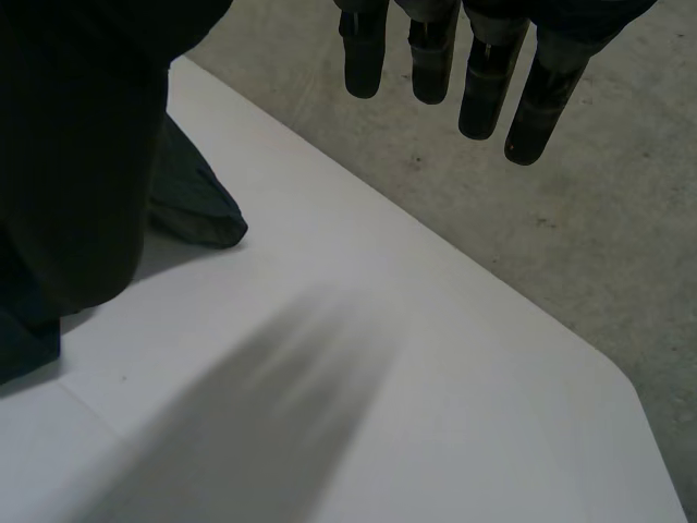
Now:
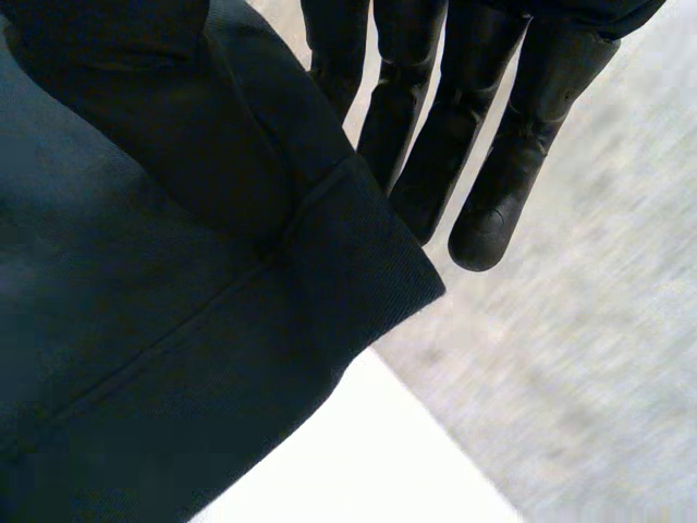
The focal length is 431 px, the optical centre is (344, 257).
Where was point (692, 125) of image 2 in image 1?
out of view
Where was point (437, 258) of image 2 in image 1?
[403, 62]
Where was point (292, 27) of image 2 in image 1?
out of view
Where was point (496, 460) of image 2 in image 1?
[488, 243]
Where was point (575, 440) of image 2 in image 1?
[557, 206]
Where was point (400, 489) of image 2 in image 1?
[404, 268]
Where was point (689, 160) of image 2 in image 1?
out of view
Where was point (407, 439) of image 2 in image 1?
[404, 236]
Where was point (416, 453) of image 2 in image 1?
[414, 245]
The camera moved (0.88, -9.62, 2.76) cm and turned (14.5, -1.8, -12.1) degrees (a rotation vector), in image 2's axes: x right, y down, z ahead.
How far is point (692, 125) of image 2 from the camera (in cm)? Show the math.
In image 1: out of view, so can't triangulate
Estimated depth ≈ 50.2 cm
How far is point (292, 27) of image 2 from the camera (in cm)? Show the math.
In image 1: out of view, so can't triangulate
Estimated depth ≈ 74.6 cm
